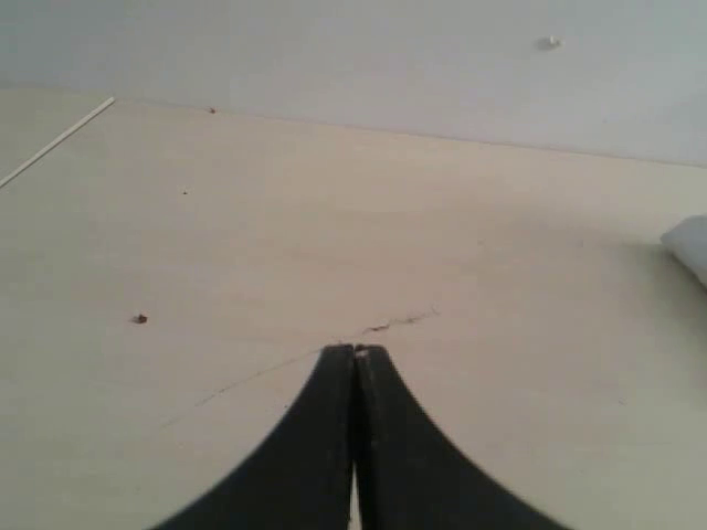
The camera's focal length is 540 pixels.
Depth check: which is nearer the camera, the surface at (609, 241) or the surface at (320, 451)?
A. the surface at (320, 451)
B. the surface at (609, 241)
A.
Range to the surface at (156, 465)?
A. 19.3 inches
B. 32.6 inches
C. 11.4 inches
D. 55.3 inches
C.
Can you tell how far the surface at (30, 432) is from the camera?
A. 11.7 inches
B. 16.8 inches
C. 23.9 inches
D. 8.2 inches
A.
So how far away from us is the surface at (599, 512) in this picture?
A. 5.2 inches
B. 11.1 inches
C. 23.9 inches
B.
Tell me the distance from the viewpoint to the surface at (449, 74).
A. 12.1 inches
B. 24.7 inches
B.
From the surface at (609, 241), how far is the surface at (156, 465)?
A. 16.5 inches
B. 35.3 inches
A.
